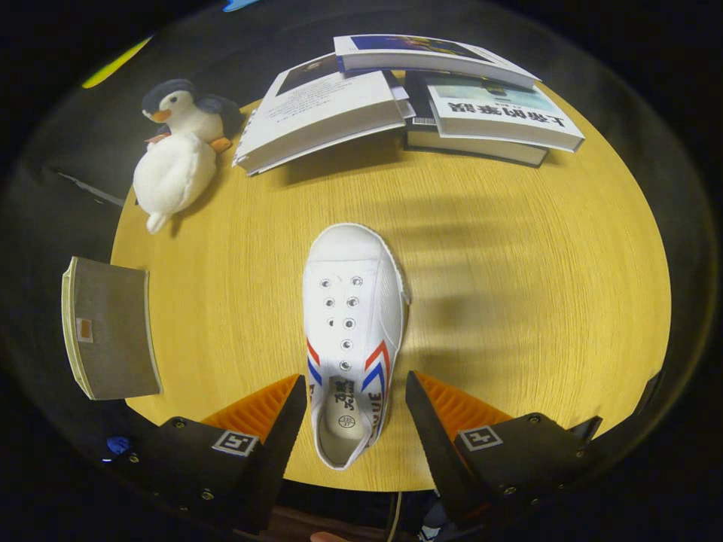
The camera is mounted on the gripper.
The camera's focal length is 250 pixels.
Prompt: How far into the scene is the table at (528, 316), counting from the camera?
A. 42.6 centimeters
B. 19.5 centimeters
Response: B

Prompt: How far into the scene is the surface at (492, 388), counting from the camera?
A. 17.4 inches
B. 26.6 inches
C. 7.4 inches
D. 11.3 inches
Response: C

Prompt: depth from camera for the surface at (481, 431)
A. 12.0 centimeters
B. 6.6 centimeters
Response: B

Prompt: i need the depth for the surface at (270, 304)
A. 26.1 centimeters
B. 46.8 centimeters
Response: A

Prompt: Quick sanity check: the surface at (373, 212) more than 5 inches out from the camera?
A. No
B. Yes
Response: B

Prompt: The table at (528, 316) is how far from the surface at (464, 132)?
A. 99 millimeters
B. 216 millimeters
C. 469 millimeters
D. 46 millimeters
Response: B

